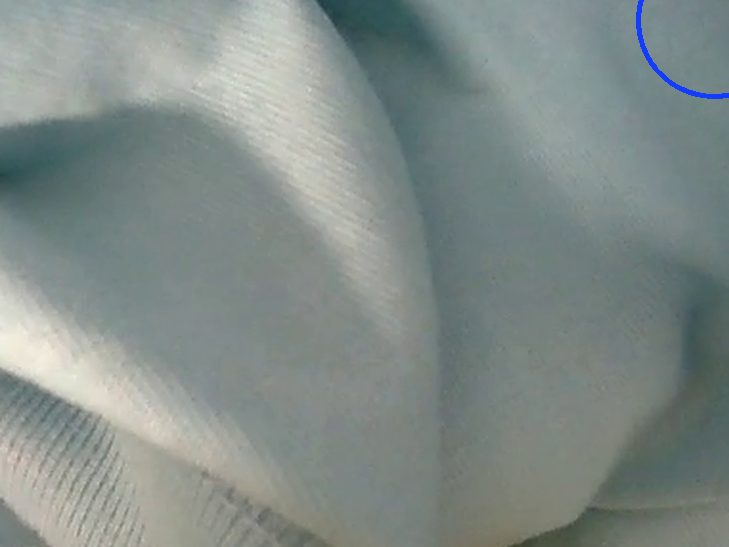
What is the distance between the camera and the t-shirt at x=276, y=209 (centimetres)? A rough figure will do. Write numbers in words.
seven centimetres

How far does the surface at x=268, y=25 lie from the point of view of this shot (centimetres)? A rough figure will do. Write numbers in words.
seven centimetres

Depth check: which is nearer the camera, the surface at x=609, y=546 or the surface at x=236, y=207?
the surface at x=236, y=207

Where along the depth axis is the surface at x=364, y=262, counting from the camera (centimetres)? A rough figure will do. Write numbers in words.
seven centimetres

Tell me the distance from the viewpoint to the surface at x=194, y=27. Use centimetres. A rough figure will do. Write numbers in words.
seven centimetres

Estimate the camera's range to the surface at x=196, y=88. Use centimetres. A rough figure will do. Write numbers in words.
seven centimetres

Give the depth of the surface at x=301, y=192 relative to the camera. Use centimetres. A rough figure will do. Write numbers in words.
seven centimetres

